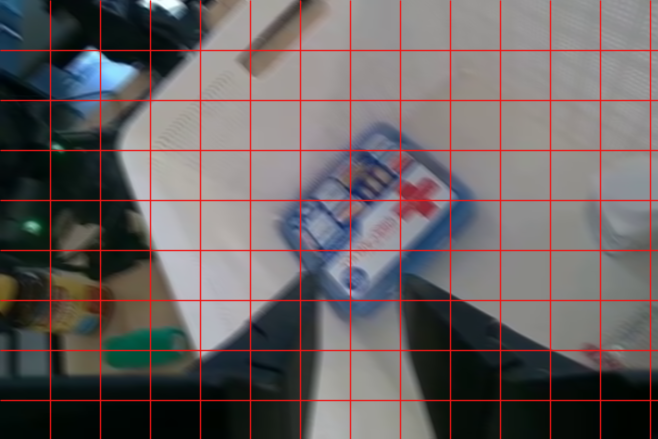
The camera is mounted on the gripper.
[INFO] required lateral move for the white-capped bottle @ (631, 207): Right
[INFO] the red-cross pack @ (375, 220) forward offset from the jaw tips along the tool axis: 24.2 centimeters
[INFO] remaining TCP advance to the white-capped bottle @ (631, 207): 14.1 centimeters
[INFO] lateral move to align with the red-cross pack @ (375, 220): Right: 3.2 centimeters
